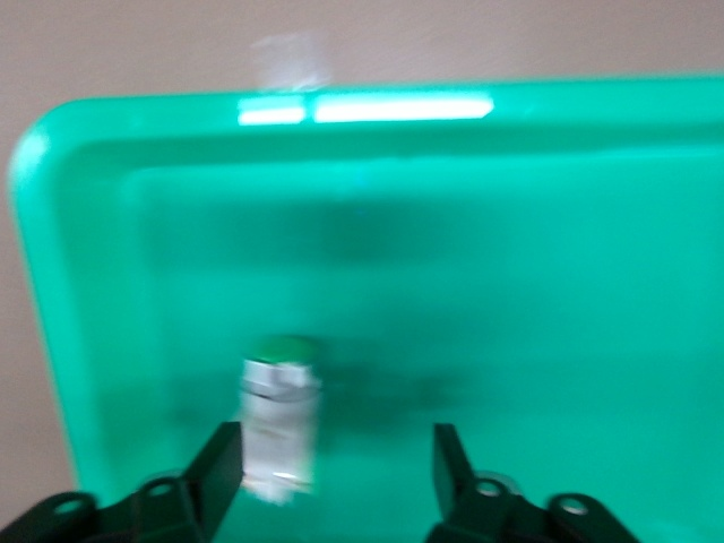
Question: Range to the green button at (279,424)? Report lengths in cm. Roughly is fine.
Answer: 19

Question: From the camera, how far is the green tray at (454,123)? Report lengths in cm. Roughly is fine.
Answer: 15

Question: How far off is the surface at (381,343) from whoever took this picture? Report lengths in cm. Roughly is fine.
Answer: 20

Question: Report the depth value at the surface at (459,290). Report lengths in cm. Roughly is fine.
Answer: 20

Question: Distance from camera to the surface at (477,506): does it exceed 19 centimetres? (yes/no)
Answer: no

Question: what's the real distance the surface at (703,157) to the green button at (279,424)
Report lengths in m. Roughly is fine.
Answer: 0.21

